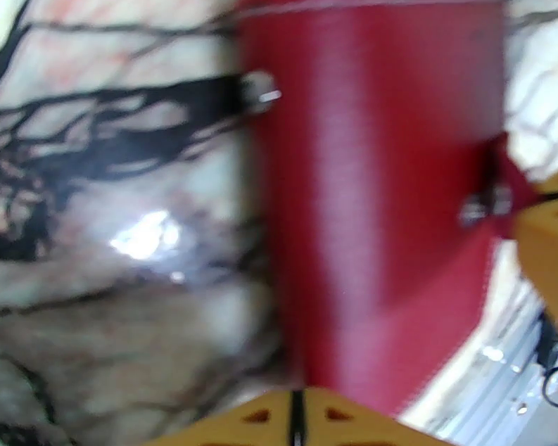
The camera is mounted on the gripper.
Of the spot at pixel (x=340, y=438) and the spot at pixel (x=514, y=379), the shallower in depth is the spot at pixel (x=340, y=438).
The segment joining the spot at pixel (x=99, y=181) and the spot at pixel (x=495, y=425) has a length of 26.5 cm.
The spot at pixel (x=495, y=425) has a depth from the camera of 24.0 cm.
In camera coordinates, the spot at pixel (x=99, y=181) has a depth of 7.2 cm.
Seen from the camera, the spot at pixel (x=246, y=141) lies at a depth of 8.8 cm.
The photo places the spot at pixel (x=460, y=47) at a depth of 8.3 cm.
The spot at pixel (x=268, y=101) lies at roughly 7.1 cm from the camera.
